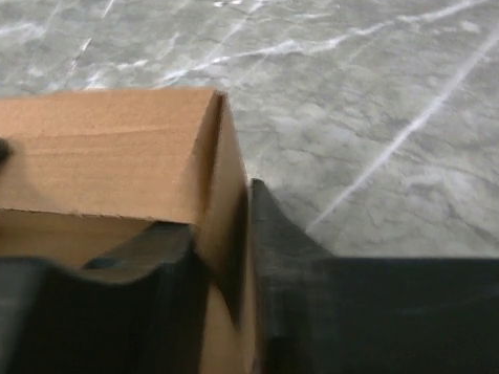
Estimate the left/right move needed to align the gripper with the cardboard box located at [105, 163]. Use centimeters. Left by 3.3 cm
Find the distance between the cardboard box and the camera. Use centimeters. 11.3 cm
